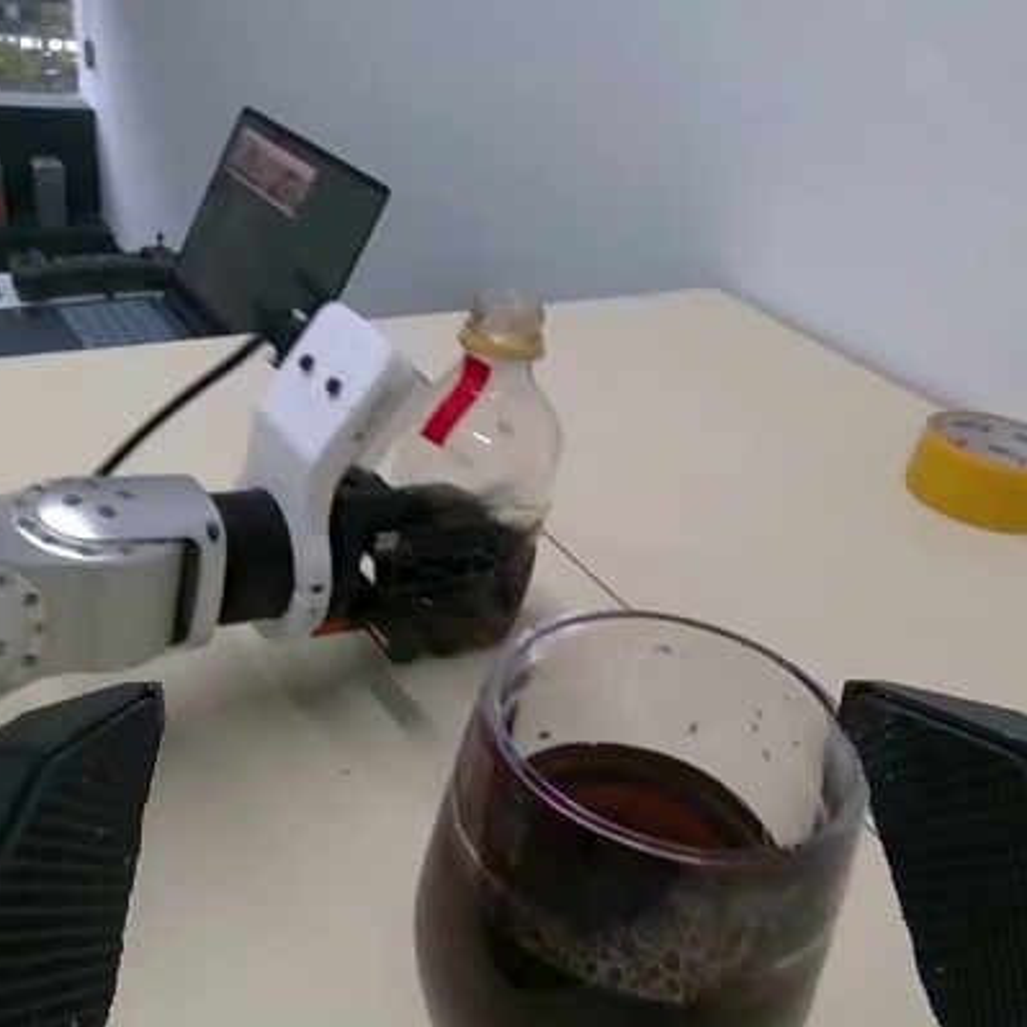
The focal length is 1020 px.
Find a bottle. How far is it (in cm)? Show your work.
Position in the image: (477, 462)
Edges: (436, 655), (505, 293)
Size in the image = √((505 - 436)² + (655 - 293)²) = 369 px
Real size ≈ 14.0 cm
Distance = focal length · real size / size in the image = 1020 · 14.0 / 369 = 38.7 cm
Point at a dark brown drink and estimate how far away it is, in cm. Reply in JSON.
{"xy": [613, 989], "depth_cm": 14.8}
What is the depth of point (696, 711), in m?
0.183
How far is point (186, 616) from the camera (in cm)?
32.6
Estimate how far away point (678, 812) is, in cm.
18.0
